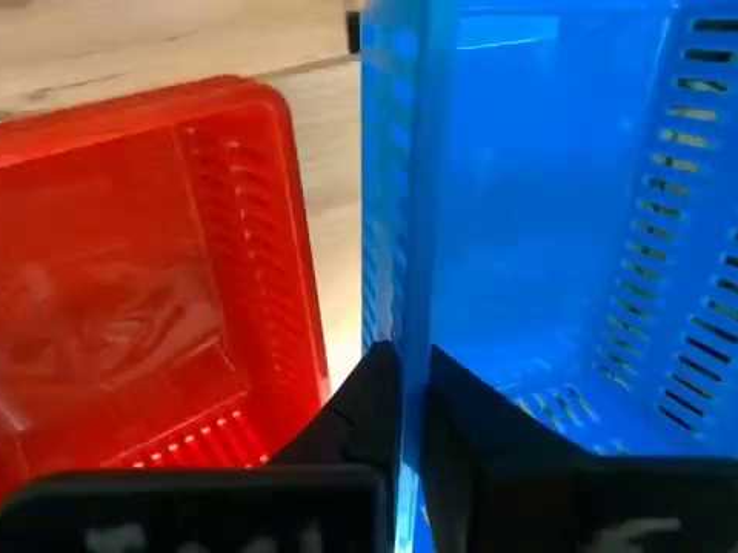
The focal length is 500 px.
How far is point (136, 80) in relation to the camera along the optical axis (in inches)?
11.30

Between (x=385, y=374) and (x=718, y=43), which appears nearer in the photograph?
(x=385, y=374)

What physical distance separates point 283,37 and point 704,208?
268 millimetres

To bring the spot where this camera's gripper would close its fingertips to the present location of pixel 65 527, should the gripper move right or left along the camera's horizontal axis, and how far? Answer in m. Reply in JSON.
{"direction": "left", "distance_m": 0.029}

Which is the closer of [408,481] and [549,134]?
[408,481]

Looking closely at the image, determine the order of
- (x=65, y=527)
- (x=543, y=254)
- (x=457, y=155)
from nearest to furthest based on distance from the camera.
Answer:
(x=65, y=527), (x=457, y=155), (x=543, y=254)

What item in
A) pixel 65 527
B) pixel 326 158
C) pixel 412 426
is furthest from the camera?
pixel 326 158

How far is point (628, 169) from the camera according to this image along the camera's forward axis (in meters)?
0.190

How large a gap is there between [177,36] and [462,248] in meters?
0.227

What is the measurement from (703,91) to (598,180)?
1.66 inches

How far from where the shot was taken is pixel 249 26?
31.3 cm

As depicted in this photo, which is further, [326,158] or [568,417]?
[326,158]

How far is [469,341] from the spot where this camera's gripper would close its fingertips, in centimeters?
9.2

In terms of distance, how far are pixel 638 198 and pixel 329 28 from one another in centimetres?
24.7

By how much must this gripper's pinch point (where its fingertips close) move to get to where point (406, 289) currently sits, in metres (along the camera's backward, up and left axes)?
(0.029, 0.016, 0.001)

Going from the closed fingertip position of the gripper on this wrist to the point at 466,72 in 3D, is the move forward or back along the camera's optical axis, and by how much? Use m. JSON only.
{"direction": "forward", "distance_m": 0.042}

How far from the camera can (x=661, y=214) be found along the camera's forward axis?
0.189 meters

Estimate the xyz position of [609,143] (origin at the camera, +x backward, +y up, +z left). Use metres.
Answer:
(-0.182, 0.048, -0.087)

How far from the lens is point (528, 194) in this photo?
17.8 centimetres

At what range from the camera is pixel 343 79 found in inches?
14.58

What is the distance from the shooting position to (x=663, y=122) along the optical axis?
18.3cm

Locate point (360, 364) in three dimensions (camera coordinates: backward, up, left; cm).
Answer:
(-9.0, -1.6, 0.2)

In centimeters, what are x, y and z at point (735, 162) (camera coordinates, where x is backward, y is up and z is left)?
(-16.7, 3.8, -12.1)

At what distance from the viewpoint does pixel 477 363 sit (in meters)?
0.202

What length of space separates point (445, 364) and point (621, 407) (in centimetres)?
15.3

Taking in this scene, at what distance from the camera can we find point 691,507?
36mm

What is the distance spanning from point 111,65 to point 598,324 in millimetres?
287
